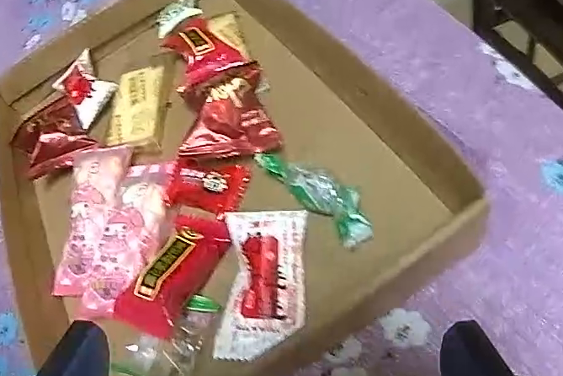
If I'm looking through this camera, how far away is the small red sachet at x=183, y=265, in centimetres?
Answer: 23.0 centimetres
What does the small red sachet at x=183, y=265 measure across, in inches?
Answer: 1.0 inches
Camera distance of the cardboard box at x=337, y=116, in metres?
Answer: 0.286 metres
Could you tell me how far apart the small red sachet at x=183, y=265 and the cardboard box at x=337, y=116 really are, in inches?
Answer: 4.7 inches
